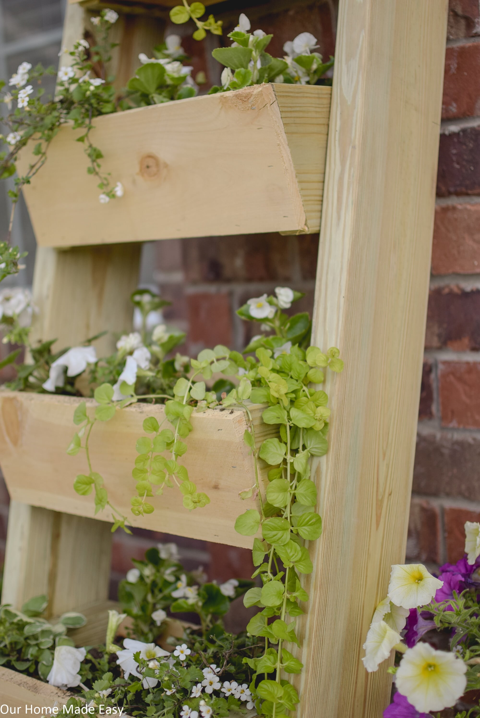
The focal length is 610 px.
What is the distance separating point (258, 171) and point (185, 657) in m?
0.61

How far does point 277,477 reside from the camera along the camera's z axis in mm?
689

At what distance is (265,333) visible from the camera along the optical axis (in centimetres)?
112

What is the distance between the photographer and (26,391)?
0.95 m

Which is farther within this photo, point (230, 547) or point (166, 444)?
point (230, 547)

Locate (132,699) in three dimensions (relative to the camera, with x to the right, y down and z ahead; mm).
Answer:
(-132, 421, 757)

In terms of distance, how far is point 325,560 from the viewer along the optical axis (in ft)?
2.25

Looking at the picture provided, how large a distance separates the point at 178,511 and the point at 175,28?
865mm

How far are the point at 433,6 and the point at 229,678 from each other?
2.93 ft

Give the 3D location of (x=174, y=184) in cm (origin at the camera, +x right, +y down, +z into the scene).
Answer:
(-8, -23, 79)

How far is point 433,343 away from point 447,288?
0.28 ft

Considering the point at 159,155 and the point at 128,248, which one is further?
the point at 128,248

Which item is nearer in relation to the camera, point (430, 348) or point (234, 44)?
point (234, 44)

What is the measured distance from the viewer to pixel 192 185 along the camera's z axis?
2.56ft

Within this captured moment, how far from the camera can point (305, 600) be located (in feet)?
2.16

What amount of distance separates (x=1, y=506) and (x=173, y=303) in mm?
781

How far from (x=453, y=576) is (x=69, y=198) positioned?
74 centimetres

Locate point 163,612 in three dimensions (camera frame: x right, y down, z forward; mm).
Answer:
(-117, 391, 946)

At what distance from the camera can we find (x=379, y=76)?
70 cm

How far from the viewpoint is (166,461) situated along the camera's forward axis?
0.68 metres

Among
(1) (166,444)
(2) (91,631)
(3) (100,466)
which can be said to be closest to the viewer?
(1) (166,444)

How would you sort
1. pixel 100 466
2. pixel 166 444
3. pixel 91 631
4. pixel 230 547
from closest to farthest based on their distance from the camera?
pixel 166 444
pixel 100 466
pixel 91 631
pixel 230 547

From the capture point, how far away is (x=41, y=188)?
938 millimetres
